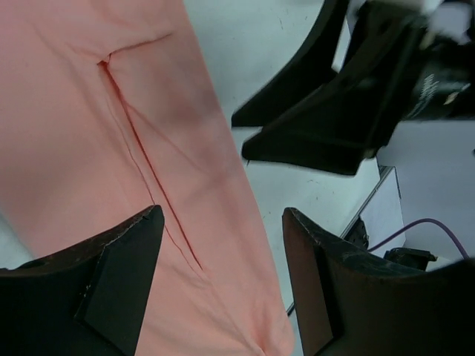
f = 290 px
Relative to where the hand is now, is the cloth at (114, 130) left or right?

Left

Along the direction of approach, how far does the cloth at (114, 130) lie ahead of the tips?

About 11.0 centimeters

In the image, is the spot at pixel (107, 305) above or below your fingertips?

Below

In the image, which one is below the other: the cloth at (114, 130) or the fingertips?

The fingertips

